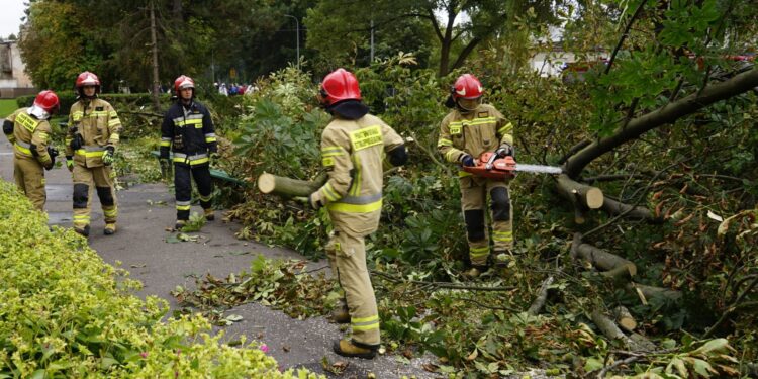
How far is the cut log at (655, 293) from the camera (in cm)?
438.3
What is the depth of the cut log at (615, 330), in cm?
392.2
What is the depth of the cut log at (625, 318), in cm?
407.8
